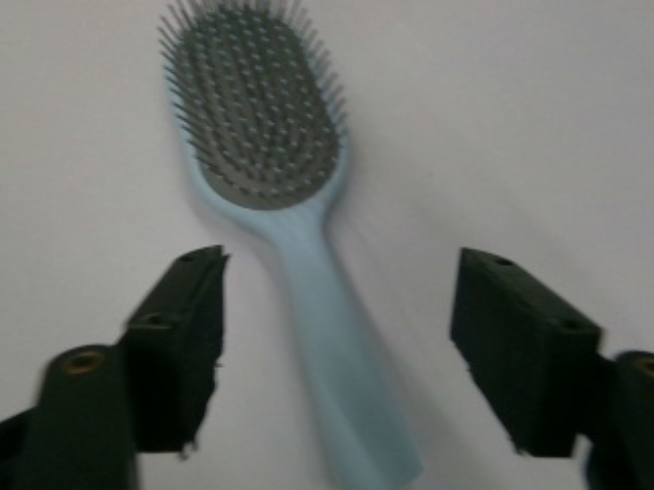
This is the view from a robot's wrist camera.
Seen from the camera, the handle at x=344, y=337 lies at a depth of 18.3 centimeters.
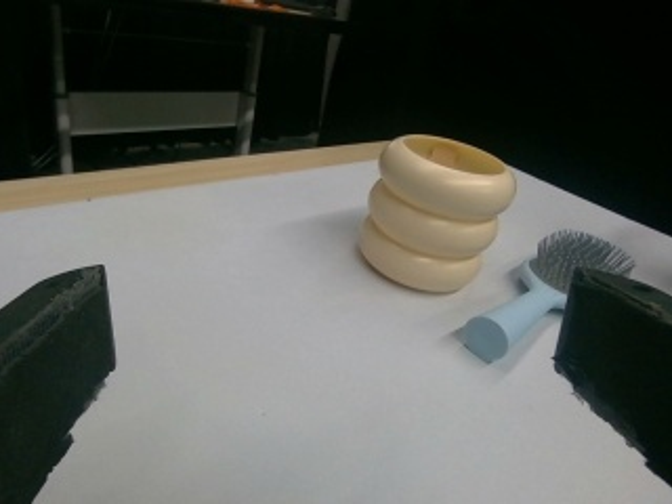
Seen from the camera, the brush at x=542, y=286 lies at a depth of 37.9 centimeters.
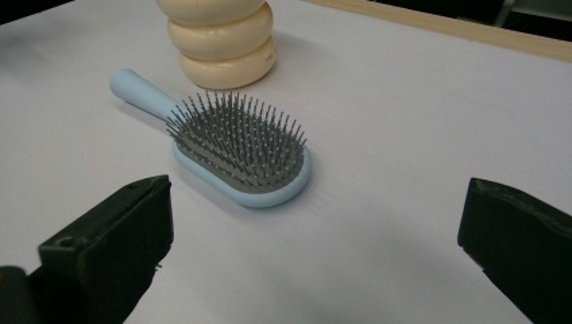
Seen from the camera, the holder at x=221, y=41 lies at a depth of 25.8 centimeters.
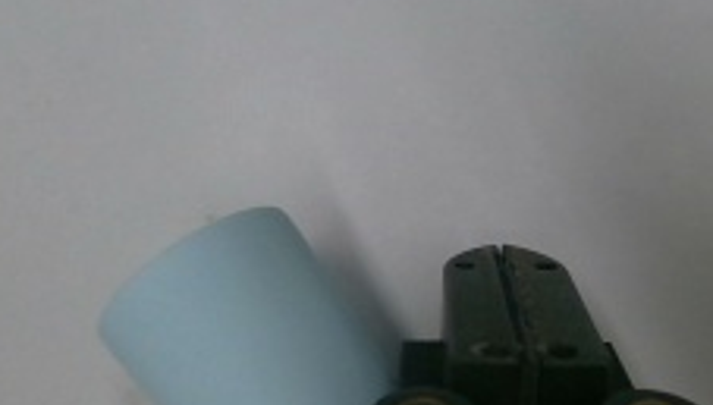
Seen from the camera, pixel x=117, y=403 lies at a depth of 11.3 centimeters.
